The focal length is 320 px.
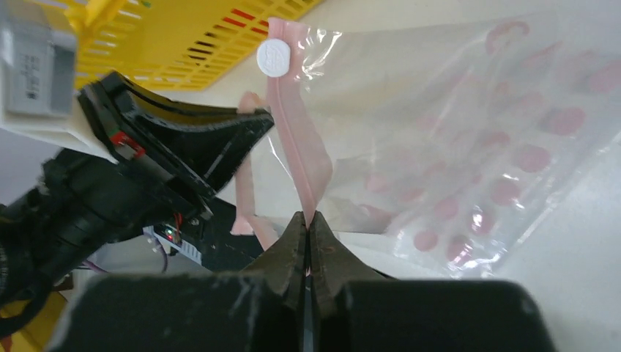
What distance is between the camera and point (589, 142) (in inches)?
11.09

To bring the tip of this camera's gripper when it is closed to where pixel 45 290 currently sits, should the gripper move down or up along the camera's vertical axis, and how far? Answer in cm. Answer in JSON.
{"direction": "down", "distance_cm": 5.2}

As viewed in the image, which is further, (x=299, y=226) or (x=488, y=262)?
(x=488, y=262)

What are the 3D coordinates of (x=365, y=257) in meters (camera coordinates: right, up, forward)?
(0.075, -0.102, 0.396)

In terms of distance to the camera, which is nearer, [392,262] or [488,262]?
[488,262]

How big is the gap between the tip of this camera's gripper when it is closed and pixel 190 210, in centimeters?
11.0

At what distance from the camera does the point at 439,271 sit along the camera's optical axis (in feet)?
1.16

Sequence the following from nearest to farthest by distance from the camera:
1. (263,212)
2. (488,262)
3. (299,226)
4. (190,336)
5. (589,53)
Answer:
(190,336)
(299,226)
(589,53)
(488,262)
(263,212)

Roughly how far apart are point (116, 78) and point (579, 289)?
43.0cm

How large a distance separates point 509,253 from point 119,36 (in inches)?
17.85

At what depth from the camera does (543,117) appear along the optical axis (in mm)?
297

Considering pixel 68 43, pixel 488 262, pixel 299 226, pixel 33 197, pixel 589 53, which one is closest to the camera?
pixel 299 226

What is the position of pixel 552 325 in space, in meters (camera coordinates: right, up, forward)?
(0.250, -0.150, 0.309)

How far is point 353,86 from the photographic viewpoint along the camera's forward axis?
1.271 feet

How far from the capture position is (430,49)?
0.34 meters

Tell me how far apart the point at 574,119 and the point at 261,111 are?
28.9cm

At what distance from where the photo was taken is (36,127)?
5.83 inches

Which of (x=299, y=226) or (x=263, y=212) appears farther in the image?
(x=263, y=212)

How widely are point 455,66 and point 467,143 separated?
8.4 cm

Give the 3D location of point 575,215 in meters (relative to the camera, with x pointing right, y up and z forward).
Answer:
(0.259, -0.037, 0.292)

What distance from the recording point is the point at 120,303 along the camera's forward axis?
0.03m

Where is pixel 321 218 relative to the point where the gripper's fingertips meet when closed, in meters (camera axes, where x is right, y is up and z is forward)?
(0.008, 0.001, -0.021)

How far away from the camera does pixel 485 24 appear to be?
316mm

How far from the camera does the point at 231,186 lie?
1.687ft

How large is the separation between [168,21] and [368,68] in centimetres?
22.6

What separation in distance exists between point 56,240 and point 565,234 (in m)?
0.42

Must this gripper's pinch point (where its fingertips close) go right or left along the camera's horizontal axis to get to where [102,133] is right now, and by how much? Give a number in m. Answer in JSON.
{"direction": "left", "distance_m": 0.111}
